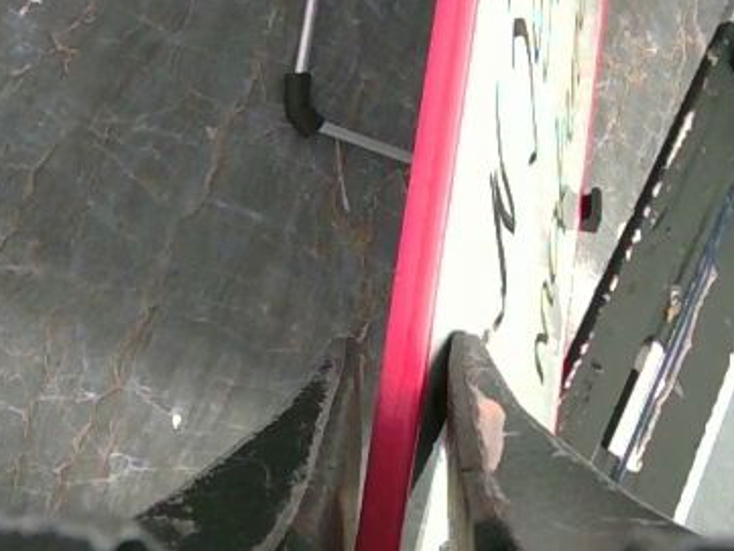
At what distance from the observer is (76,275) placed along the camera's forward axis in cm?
30.1

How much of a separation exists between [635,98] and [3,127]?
0.33 metres

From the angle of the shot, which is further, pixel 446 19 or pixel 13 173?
pixel 13 173

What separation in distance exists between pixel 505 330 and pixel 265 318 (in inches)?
6.92

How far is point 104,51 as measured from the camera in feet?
1.01

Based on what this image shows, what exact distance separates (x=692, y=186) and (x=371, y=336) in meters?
0.25

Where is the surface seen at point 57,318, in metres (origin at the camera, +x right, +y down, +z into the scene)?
(-0.102, 0.014, 0.297)

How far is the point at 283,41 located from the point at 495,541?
30.7cm

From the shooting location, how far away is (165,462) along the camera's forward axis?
0.32 meters

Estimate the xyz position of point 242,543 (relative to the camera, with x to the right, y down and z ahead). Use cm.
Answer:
(-0.9, 2.1, 6.9)

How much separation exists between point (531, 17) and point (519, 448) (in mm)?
109

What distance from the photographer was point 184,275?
12.73 inches

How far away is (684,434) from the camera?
0.50m

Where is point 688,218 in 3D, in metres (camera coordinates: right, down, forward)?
(0.188, -0.033, 0.505)

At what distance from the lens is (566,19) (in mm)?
236

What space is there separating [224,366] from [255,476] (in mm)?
248

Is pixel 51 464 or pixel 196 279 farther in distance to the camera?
pixel 196 279

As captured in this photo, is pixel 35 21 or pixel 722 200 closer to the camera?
pixel 35 21

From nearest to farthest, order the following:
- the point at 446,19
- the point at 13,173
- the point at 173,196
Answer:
the point at 446,19
the point at 13,173
the point at 173,196

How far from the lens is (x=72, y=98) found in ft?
0.98

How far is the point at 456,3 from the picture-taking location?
0.416 feet

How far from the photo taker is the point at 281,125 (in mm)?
348

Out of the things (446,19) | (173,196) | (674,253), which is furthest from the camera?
(674,253)
